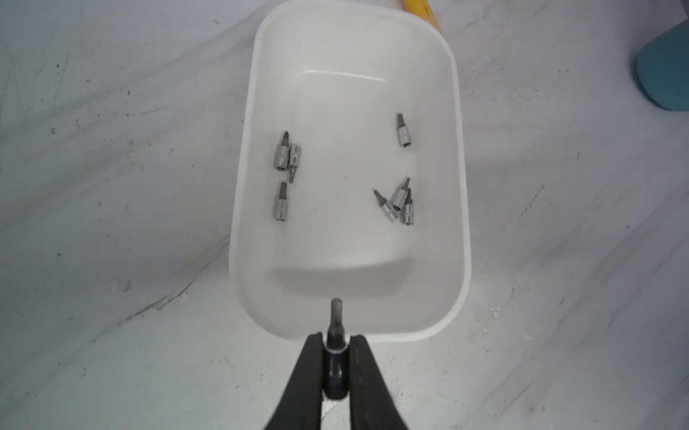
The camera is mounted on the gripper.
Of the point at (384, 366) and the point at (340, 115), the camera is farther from the point at (340, 115).
